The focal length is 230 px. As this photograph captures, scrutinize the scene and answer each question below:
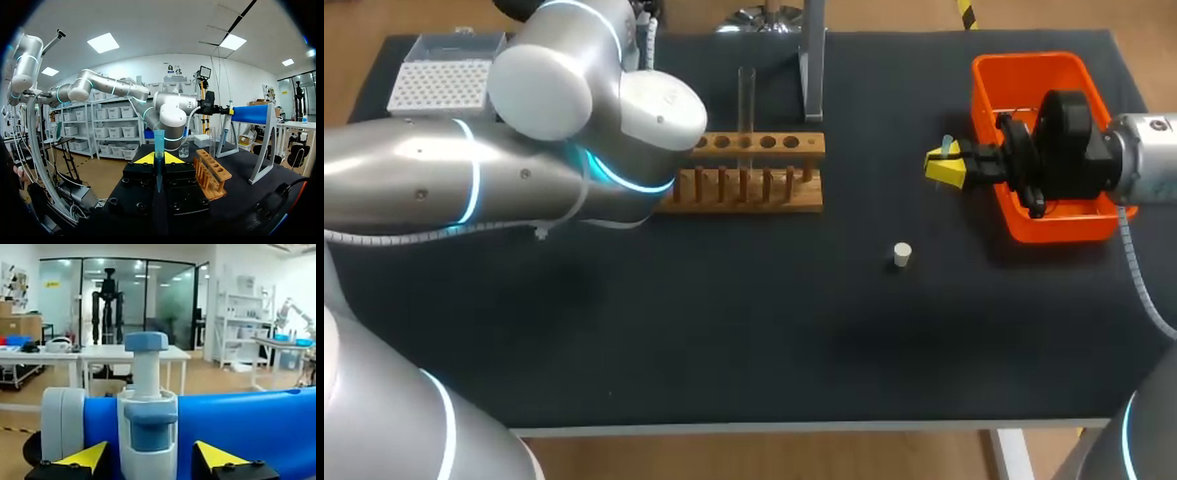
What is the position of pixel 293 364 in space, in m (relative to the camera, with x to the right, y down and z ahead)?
(2.810, 0.070, 4.303)

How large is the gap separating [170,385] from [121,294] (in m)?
1.435

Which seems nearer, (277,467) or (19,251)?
(277,467)

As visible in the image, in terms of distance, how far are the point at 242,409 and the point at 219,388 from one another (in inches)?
126.03

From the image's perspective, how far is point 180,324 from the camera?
5806 millimetres

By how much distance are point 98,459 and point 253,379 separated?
3.483 meters

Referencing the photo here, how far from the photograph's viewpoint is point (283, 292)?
448.1 cm

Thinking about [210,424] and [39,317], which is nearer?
[210,424]

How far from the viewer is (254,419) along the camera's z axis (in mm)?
126

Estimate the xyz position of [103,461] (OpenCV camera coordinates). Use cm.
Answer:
(-2.4, 4.4, 9.4)

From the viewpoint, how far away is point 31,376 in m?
3.247

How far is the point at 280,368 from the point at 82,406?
511.2cm

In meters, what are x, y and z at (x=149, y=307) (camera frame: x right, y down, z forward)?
(-0.198, -1.335, 5.636)

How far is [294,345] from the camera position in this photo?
104.19 inches

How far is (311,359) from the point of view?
1.724m

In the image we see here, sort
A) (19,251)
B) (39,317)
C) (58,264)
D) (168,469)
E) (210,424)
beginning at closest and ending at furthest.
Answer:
(168,469)
(210,424)
(39,317)
(19,251)
(58,264)

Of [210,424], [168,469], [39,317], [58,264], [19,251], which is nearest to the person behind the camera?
[168,469]

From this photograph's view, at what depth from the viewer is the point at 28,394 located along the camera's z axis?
2.604 metres

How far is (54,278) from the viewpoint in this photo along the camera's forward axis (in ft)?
16.871

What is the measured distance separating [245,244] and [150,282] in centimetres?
244.8

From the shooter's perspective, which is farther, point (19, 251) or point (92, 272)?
point (92, 272)

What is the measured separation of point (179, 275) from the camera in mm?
5568

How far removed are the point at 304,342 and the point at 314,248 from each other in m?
2.240
